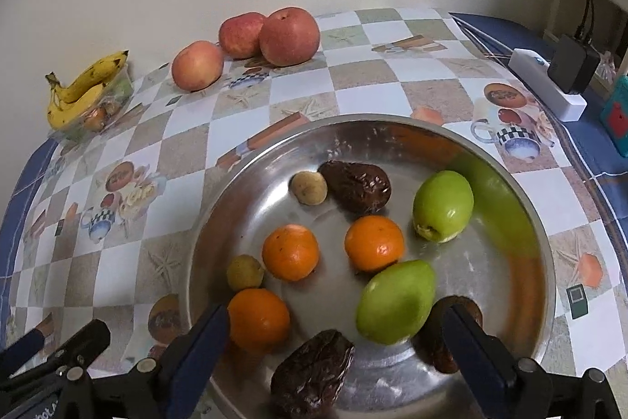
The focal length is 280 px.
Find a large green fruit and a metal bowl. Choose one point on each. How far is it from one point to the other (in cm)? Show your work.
Large green fruit: at (395, 304), depth ≈ 13.4 cm
Metal bowl: at (400, 416), depth ≈ 13.1 cm
Difference in the image plane ≈ 6.9 cm
Depth difference = 13.4 - 13.1 = 0.3 cm
Distance = √(difference in the image plane² + depth difference²) = √(6.9² + 0.3²) = 6.9 cm
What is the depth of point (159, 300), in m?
0.182
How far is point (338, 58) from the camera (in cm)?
29.0
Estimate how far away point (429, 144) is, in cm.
18.9
